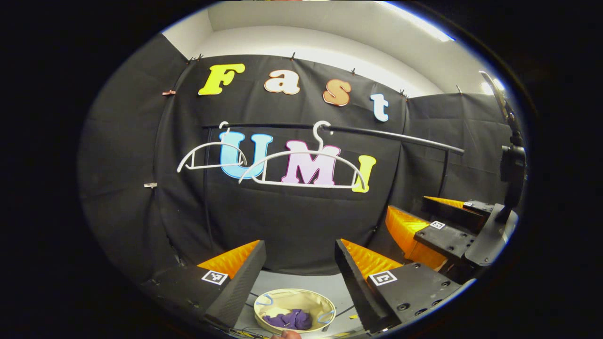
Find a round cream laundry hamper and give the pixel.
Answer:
[294, 295]

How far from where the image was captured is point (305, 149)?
0.917m

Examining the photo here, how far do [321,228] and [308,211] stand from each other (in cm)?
19.4

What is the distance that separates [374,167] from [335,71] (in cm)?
89.5

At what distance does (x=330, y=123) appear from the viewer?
0.933 metres

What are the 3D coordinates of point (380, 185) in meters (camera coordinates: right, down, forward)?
(0.615, 0.125, 1.054)

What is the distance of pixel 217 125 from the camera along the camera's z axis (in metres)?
0.525

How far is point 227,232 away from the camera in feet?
2.857

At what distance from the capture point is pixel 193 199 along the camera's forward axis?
0.820m

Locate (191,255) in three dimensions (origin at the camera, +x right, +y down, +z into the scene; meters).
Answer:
(-0.938, 0.819, 0.830)

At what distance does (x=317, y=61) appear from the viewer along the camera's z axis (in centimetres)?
87.8

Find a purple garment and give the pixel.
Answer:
(289, 320)

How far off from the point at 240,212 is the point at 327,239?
669 mm

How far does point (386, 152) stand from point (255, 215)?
1.082m

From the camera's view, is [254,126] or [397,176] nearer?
[254,126]

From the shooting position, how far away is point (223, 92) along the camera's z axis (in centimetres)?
76.6

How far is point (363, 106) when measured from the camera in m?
0.962

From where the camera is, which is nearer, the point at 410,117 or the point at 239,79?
the point at 239,79

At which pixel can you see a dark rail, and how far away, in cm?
(400,136), 31.0 cm

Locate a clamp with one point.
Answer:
(511, 160)

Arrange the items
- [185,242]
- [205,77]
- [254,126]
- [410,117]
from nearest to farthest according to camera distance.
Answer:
[254,126]
[205,77]
[185,242]
[410,117]
